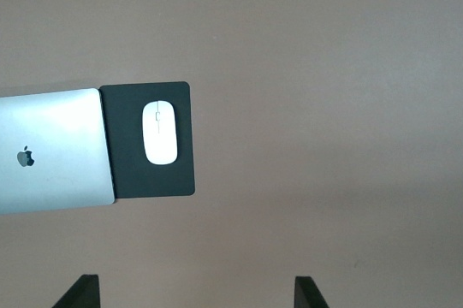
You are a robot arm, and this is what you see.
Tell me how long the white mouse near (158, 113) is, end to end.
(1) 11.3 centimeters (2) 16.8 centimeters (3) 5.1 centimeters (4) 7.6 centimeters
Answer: 1
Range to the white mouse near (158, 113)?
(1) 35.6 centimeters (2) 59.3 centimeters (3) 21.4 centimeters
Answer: 2
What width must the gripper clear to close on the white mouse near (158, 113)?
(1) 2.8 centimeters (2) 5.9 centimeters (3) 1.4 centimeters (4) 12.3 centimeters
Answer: 2
